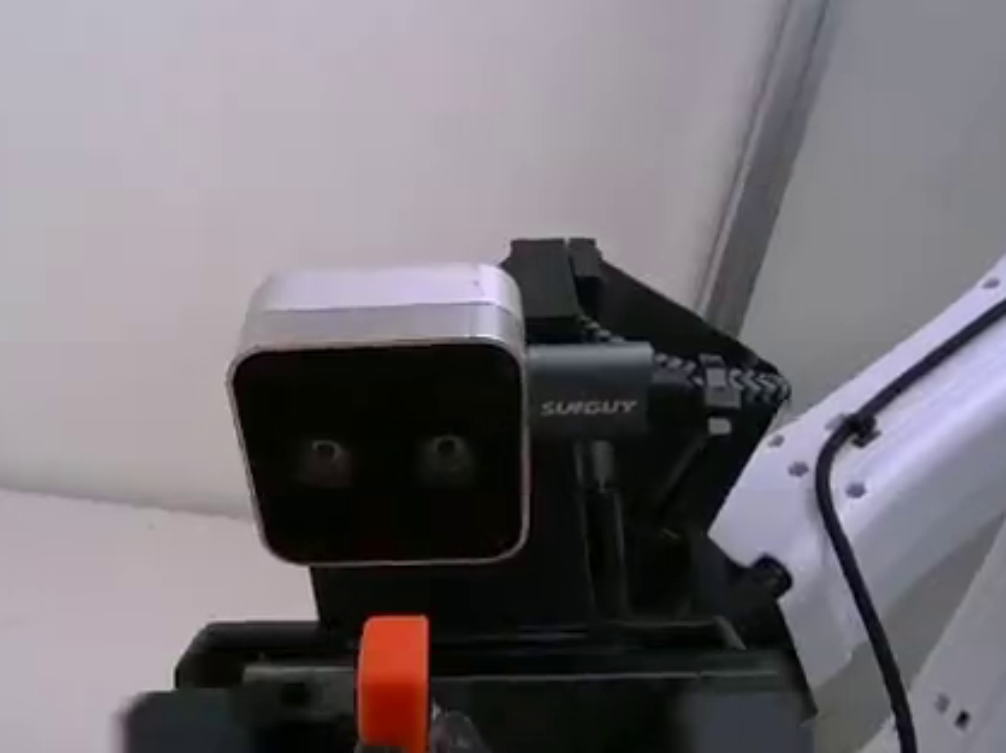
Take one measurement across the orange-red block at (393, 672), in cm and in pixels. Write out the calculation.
Real size: about 1.1 cm
Endpoints: (393, 617), (393, 749)
Size in the image = 749 - 617 = 132 px
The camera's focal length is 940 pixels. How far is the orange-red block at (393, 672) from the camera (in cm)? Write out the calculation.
Depth = focal length * real size / size in the image = 940 * 1.1 / 132 = 7.8 cm
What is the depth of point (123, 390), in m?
0.909
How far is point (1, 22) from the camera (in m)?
0.768
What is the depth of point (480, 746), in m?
0.085
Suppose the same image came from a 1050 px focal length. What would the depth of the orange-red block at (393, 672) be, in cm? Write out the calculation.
Depth = focal length * real size / size in the image = 1050 * 1.1 / 132 = 8.8 cm
